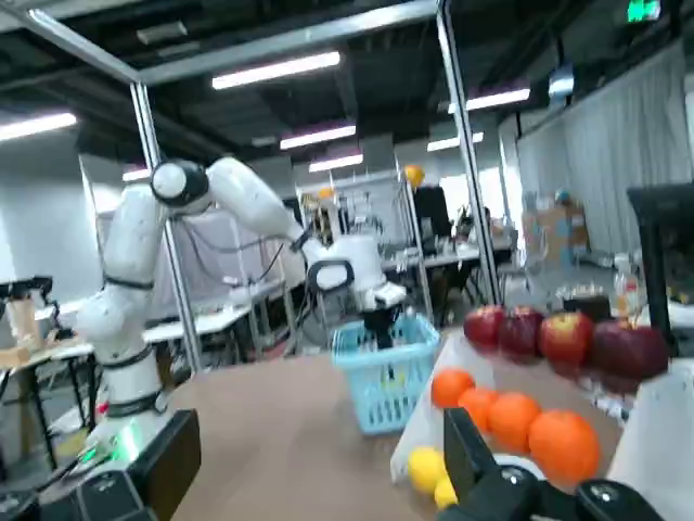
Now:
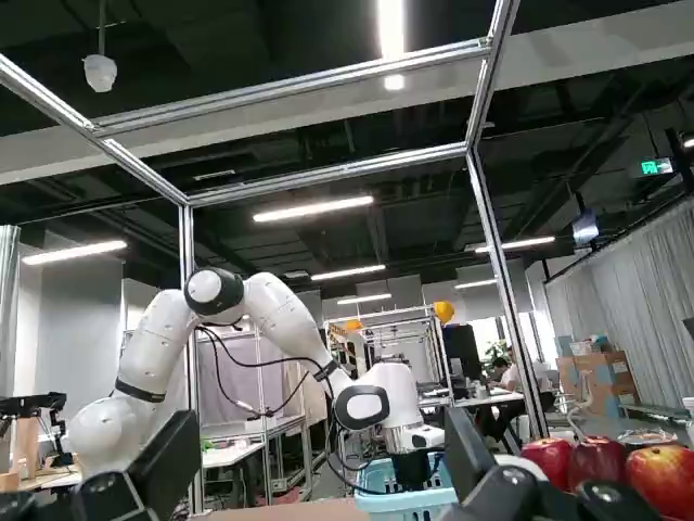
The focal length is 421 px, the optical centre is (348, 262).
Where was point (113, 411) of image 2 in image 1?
[111, 305]
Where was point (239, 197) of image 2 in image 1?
[194, 72]
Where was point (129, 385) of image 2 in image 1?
[119, 280]
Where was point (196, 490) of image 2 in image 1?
[195, 352]
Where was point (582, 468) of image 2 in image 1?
[509, 331]
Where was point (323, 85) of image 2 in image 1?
out of view
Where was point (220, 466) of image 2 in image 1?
[212, 332]
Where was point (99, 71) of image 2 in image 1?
out of view
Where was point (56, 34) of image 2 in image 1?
out of view
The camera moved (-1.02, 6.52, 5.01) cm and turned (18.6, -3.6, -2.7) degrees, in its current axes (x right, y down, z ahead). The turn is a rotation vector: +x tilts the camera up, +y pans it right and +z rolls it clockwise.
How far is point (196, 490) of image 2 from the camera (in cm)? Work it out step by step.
Match in image 1: (195, 352)
Lens distortion: small
With the camera's turn undone = (195, 352) rotated by (-18.6, 3.6, 2.7) degrees = (199, 499)
Shift in y = 499 - 490 = 9 px, too small to triangulate
Depth ≈ 134.8 cm
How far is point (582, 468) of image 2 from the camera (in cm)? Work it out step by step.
Match in image 1: (509, 331)
Lens distortion: small
With the camera's turn undone = (509, 331) rotated by (-18.6, 3.6, 2.7) degrees = (555, 499)
Shift in y = 499 - 468 = 31 px
Pixels from centre = 499 - 262 = 237 px
Depth = (focal length * move down - pixels from centre * move ahead) / shift = (421 * 6.52 - 237 * 5.01) / 31 = (2744.92 - 1187.37) / 31 = 1557.55 / 31 = 50.2 cm
